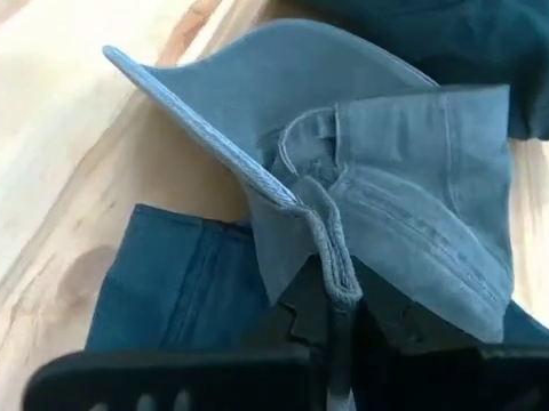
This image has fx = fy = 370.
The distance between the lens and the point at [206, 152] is 214 mm.
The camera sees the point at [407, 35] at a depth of 211 mm.
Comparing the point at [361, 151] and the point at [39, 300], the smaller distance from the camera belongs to the point at [39, 300].
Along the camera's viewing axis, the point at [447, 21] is 190 mm out.
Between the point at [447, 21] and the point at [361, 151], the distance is 83 mm.
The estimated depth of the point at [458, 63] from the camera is 205 mm.
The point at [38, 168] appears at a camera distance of 191 mm.
